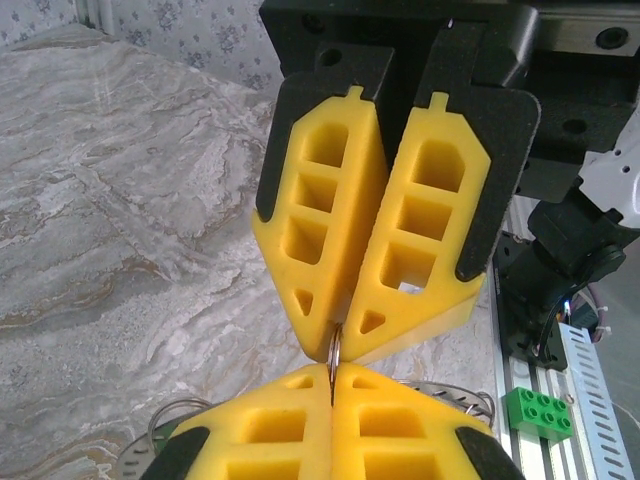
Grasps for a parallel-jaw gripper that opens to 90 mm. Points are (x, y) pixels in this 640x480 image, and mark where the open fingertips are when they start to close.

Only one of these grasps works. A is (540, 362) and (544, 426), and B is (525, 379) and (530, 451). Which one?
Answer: B

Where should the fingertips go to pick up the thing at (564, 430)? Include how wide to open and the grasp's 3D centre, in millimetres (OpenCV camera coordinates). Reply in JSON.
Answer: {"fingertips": [[530, 387], [540, 446]], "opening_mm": 55, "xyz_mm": [193, 160, 357]}

